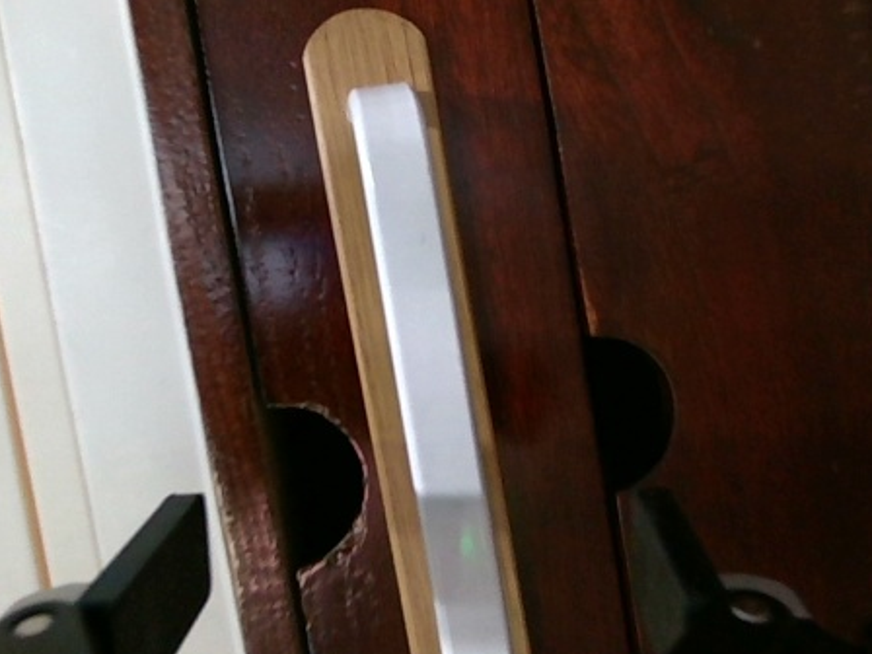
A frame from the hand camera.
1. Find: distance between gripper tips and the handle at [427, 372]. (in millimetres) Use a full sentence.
The gap between the jaw tips and the handle at [427, 372] is about 28 millimetres.
